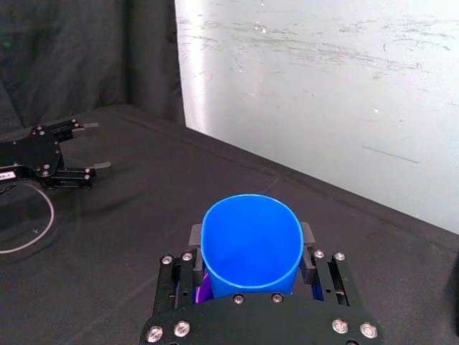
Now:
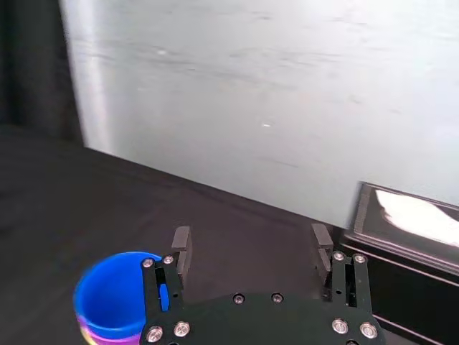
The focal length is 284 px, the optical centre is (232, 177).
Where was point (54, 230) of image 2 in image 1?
[162, 206]
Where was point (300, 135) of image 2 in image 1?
[419, 123]
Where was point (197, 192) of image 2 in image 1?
[297, 181]
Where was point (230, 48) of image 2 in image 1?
[342, 22]
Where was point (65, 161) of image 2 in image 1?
[170, 140]
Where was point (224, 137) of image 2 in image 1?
[324, 122]
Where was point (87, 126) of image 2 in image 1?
[187, 107]
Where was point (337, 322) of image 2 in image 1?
on the gripper
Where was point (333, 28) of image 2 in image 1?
out of view
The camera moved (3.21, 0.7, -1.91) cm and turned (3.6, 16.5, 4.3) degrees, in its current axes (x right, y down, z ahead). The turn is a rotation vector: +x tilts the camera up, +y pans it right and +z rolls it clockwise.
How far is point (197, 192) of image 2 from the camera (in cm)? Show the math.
Match in image 1: (297, 181)
Lens distortion: small
With the camera's turn undone = (297, 181) rotated by (-3.6, -16.5, -4.3) degrees = (215, 197)
Disparity in x = 215 - 197 = 18 px
Pixels from centre = 215 - 232 = -17 px
Depth = (focal length × move right - pixels from centre × move ahead) / disparity = (284 × 3.21 - (-17) × (-1.91)) / 18 = (911.64 - 32.47) / 18 = 879.17 / 18 = 48.8 cm
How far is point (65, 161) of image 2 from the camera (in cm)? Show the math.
Match in image 1: (170, 140)
Lens distortion: small
With the camera's turn undone = (170, 140) rotated by (-3.6, -16.5, -4.3) degrees = (74, 163)
Disparity in x = 74 - 65 = 9 px, too small to triangulate
Estimated depth ≈ 55.8 cm
